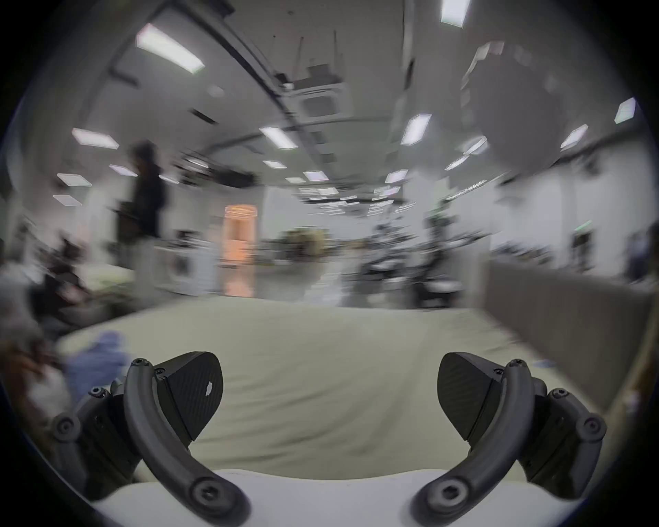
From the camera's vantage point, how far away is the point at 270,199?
255.95 inches

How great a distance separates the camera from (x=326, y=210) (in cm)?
677.9

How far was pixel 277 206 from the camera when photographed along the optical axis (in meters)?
6.499

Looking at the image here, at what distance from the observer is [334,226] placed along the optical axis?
6.761 m

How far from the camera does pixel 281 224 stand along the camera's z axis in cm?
645.1

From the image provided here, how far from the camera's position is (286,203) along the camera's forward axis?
21.609 feet
